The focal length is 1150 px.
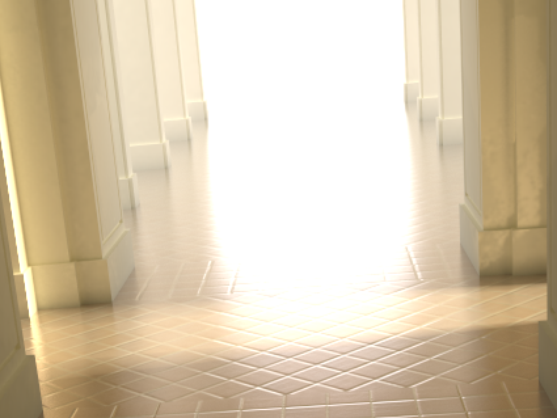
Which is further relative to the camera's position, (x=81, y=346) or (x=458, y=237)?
(x=458, y=237)

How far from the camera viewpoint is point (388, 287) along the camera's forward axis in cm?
1073

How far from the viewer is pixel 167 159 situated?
20.0 m

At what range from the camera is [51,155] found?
10.7 m

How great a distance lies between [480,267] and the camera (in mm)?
10871

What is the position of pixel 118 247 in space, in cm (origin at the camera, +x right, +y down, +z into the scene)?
(-162, 38, 1163)

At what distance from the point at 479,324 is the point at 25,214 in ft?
14.4

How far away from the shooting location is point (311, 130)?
77.2 ft

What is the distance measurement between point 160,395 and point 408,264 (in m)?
4.09

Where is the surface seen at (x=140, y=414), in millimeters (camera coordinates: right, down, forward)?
(-953, 1419, 7823)

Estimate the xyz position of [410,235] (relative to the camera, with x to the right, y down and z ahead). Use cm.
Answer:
(147, 30, 1293)

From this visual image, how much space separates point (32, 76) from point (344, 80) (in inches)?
986

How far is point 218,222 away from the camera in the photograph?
1466 centimetres

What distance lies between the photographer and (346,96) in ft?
98.8

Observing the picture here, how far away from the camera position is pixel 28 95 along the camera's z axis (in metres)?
10.6

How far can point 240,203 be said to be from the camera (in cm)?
1584

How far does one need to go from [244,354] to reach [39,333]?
216 cm

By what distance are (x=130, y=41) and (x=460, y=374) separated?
12.7 meters

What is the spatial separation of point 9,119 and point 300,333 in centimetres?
346

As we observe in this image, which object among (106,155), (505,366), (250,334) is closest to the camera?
(505,366)

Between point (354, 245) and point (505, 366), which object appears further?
point (354, 245)

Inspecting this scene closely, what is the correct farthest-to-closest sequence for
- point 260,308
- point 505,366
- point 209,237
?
point 209,237 > point 260,308 > point 505,366

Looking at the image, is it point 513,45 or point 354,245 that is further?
point 354,245
